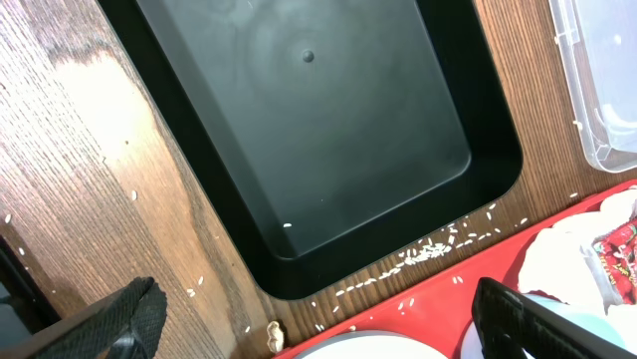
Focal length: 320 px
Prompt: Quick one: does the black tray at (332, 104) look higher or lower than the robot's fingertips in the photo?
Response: Higher.

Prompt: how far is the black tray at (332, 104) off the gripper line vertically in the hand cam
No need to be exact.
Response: Up 21 millimeters.

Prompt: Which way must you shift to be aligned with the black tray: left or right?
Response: Right.

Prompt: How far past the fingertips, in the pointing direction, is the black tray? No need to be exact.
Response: 152 millimeters.

